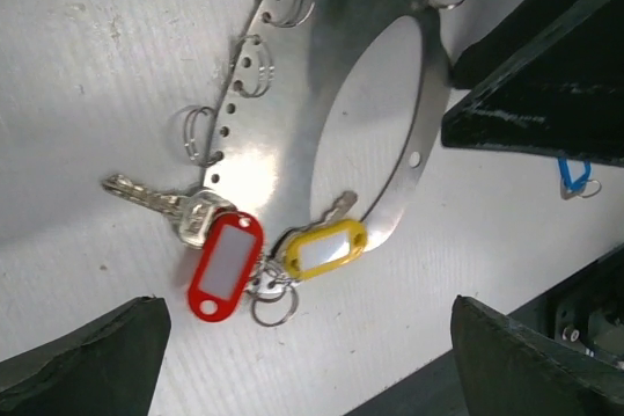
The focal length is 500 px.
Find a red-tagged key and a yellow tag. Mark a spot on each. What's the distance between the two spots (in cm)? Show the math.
Red-tagged key: at (234, 242), depth: about 21.3 cm
Yellow tag: at (323, 248), depth: about 24.6 cm
Offset across the image: about 3.9 cm
Depth offset = 24.6 - 21.3 = 3.3 cm
Straight-line distance = sqrt(offset across the image^2 + depth offset^2) = sqrt(3.9^2 + 3.3^2) = 5.1 cm
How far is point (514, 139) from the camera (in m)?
0.179
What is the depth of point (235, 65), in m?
0.201
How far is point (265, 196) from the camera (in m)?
0.226
